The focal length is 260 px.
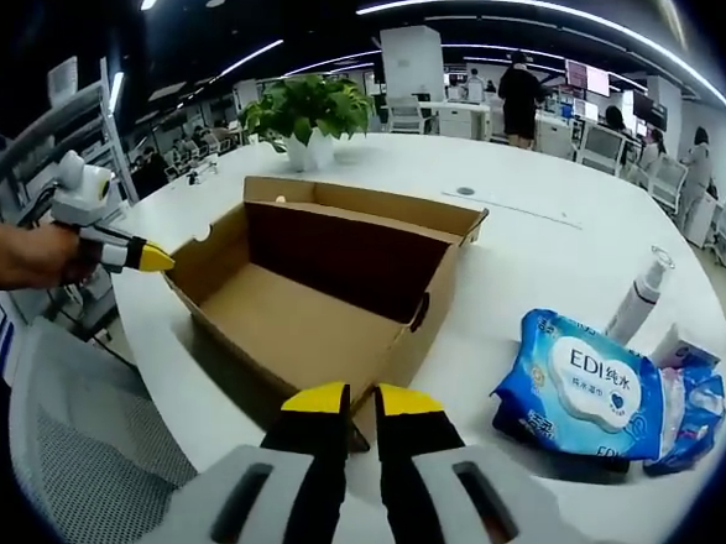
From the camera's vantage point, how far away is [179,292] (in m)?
0.229

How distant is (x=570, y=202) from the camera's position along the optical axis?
426mm

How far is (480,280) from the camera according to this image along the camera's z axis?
28.7 centimetres

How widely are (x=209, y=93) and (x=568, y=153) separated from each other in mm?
7235

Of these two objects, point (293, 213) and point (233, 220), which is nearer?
point (293, 213)

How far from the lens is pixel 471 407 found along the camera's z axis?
17.6 cm

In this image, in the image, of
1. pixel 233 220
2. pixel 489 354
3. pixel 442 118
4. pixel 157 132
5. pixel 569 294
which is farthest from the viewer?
pixel 157 132

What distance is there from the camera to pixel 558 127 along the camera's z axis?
1.820 m

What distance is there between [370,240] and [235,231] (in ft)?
0.675

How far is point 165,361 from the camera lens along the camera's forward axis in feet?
0.775

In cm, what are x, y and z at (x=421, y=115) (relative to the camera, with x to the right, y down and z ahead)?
(73.0, -195.6, 278.0)

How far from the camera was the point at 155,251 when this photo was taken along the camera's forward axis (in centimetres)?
23.0

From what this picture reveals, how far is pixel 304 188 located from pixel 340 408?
409 mm

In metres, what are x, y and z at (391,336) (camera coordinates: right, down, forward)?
(0.027, 0.062, 0.243)

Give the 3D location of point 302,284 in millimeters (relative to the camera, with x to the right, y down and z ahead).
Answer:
(-75, 16, 316)

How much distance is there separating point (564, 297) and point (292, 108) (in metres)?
0.682

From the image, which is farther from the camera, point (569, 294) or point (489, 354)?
point (569, 294)

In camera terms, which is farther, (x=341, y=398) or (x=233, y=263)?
(x=233, y=263)

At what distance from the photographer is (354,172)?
0.643 meters

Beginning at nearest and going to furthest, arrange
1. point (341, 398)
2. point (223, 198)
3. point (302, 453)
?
1. point (302, 453)
2. point (341, 398)
3. point (223, 198)

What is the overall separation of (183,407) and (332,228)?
0.249 m

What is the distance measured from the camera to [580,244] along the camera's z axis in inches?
12.29

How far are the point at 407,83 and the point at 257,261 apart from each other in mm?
5682
